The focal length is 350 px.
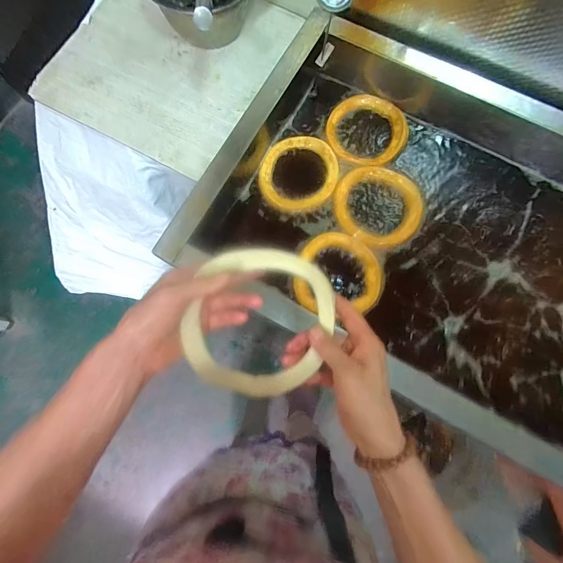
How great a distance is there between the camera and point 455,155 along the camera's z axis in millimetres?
704

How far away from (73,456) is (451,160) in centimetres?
76.8

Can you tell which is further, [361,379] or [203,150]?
[203,150]

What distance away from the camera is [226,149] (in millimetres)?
614

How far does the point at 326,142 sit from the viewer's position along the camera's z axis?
693 mm

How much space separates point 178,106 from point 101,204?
0.28m

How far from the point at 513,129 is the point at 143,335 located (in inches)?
30.93

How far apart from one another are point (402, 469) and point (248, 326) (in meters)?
0.30

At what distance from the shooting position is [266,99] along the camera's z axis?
0.63 metres

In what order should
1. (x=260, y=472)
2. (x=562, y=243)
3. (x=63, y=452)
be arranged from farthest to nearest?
(x=562, y=243) → (x=260, y=472) → (x=63, y=452)

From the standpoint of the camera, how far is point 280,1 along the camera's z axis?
717 mm

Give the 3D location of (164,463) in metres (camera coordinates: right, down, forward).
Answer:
(-0.399, 0.619, 1.182)

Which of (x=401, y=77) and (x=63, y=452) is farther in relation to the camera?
(x=401, y=77)

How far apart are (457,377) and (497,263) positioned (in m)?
0.23

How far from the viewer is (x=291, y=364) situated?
0.35 metres

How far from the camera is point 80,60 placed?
2.318 ft

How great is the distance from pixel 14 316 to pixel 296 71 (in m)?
1.33

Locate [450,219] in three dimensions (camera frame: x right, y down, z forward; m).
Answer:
(0.326, -0.120, 0.669)

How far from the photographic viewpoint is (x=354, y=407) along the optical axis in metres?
0.30

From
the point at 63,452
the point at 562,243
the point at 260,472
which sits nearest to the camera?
the point at 63,452

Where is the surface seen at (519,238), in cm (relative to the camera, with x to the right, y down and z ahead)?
(45.1, -8.1, 65.9)

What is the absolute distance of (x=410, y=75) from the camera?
0.70 metres
